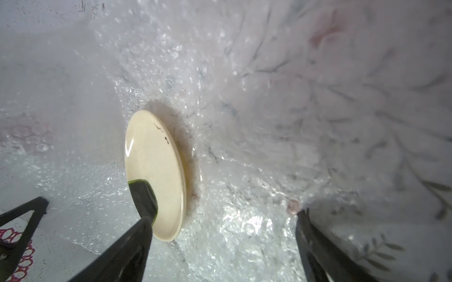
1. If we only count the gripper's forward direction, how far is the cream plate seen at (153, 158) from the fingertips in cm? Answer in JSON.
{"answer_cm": 11.6}
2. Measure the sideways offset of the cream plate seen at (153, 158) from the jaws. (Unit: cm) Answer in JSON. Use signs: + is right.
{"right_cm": -9.7}
